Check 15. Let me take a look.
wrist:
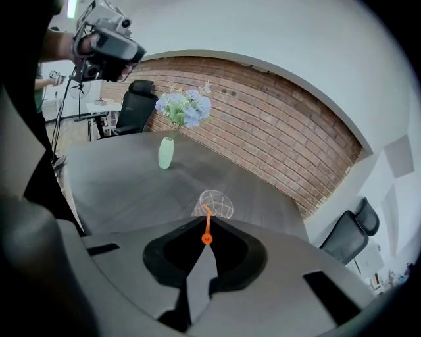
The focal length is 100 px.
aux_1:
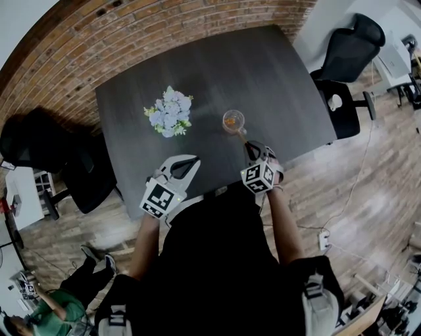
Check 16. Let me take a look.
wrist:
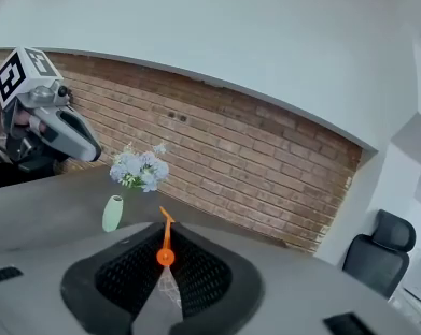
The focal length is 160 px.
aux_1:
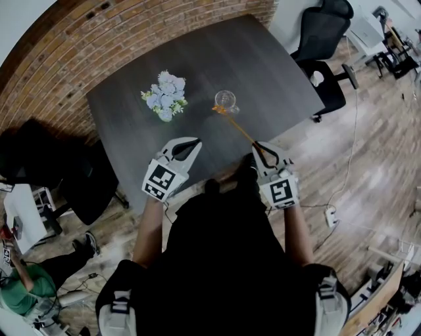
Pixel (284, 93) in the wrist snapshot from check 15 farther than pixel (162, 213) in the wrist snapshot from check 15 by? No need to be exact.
Pixel (284, 93) in the wrist snapshot from check 15 is 21 cm farther back.
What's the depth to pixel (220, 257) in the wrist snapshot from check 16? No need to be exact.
The depth is 7 cm.
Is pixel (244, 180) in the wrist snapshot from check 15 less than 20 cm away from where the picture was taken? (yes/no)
No.
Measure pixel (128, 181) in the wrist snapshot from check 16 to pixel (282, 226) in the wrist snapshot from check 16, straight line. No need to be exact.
I get 88 cm.
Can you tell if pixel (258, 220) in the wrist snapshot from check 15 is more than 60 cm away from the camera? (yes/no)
No.
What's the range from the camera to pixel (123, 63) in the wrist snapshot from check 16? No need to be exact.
The depth is 79 cm.
